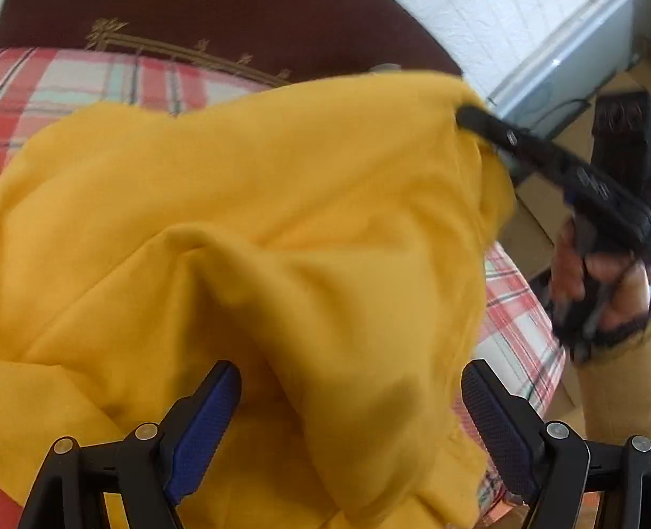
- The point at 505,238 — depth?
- 1.223 m
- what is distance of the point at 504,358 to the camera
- 0.337 m
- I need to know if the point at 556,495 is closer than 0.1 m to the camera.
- yes
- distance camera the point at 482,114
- 0.162 m
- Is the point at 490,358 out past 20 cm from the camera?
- yes
